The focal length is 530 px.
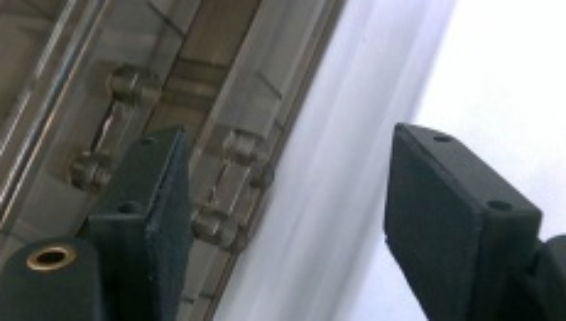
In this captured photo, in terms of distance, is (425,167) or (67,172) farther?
(67,172)

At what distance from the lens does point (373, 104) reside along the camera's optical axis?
210 mm

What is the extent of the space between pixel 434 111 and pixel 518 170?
0.04 meters

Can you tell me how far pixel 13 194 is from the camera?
12.4cm

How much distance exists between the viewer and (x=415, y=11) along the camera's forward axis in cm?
21.7

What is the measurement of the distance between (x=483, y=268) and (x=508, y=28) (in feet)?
0.47

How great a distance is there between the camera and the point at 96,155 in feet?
0.45

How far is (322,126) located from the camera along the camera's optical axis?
8.52 inches

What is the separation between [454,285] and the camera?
8.6cm

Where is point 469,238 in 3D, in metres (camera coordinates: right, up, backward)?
(0.028, -0.012, -0.082)

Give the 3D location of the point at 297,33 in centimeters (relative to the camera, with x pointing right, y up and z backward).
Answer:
(0.5, 4.9, -21.0)

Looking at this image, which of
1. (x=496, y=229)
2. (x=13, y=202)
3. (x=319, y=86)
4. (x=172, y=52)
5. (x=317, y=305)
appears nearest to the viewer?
(x=496, y=229)

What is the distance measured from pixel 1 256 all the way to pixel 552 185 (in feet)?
0.53

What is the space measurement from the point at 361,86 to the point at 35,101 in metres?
0.13

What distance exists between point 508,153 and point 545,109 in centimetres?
1.9

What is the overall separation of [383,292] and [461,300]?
101mm

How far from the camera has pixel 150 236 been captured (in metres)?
0.08

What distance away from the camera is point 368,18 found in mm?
225

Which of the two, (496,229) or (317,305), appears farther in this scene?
(317,305)

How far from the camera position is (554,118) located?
7.10 inches

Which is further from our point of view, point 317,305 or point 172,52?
point 317,305

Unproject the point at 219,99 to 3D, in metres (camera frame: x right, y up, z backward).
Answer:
(-0.022, 0.020, -0.179)

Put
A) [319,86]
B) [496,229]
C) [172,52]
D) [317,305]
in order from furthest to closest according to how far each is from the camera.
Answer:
1. [319,86]
2. [317,305]
3. [172,52]
4. [496,229]
